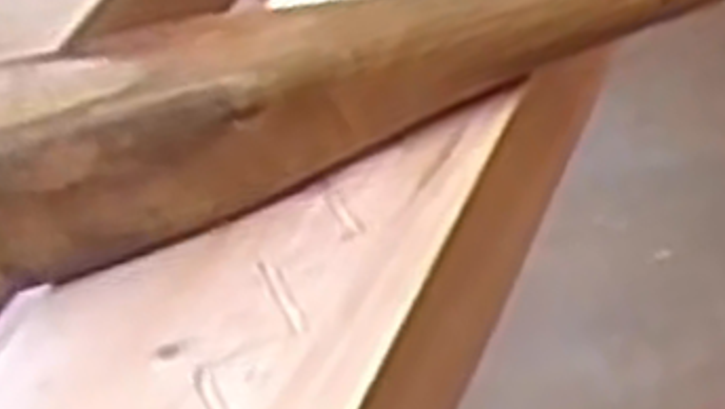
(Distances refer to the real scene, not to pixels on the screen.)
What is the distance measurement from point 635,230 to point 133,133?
46.07 inches

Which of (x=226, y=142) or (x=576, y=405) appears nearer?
(x=226, y=142)

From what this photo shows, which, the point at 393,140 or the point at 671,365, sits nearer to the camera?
the point at 393,140

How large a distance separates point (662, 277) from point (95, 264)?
1.091 meters

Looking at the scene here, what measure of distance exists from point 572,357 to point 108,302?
96.1 cm

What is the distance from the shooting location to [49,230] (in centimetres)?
46.4

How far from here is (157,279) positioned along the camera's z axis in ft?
1.566

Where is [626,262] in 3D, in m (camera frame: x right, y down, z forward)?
(0.242, 0.053, 1.535)

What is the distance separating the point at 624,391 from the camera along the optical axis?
137.4 cm

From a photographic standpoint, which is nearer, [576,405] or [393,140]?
[393,140]

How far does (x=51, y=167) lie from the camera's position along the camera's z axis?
0.459 meters

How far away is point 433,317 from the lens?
45.7 centimetres

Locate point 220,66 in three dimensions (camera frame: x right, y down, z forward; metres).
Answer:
(-0.040, -0.039, 0.484)

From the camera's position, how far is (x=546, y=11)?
1.730ft

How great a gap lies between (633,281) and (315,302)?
1.080 m

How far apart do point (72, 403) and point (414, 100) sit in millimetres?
146

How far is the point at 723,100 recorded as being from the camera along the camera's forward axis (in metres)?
1.683

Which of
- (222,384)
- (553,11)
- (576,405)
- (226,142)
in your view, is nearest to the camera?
(222,384)

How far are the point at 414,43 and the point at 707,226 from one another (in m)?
1.126

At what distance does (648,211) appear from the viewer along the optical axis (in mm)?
1617

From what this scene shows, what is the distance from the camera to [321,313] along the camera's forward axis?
450 mm

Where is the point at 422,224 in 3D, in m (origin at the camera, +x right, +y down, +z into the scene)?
(0.017, 0.006, 0.484)

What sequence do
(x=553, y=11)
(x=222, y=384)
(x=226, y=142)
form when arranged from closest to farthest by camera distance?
(x=222, y=384)
(x=226, y=142)
(x=553, y=11)
